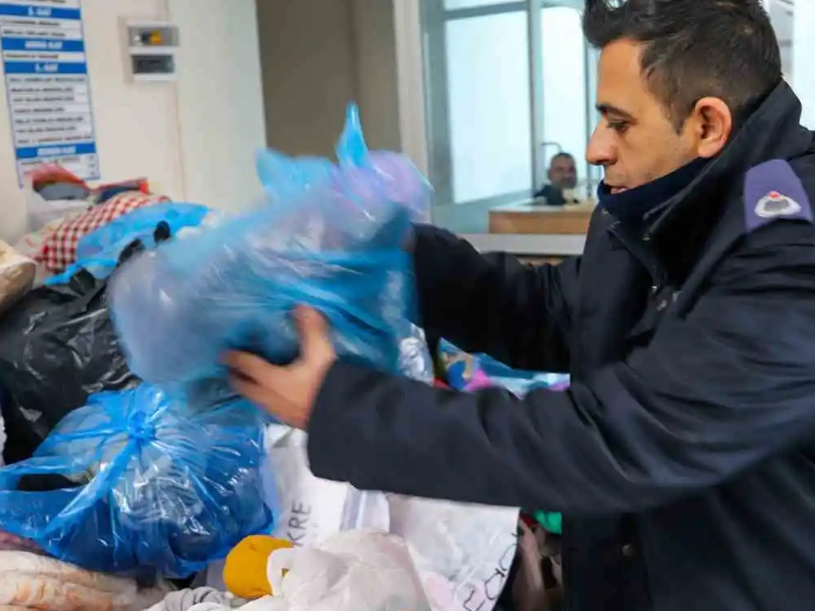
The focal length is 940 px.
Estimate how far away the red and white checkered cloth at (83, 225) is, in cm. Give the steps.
Edges: (38, 264), (146, 192)
True size ≈ 30.6 cm
Apparent size = sqrt((146 - 38)^2 + (264 - 192)^2) = 130 px
Distance from the camera = focal length * true size / apparent size = 940 * 30.6 / 130 = 221.3 cm
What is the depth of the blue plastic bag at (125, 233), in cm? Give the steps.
Edges: (46, 283), (191, 202)
True size ≈ 35.4 cm
Apparent size = sqrt((191 - 46)^2 + (283 - 202)^2) = 166 px
Distance from the camera = focal length * true size / apparent size = 940 * 35.4 / 166 = 200.5 cm
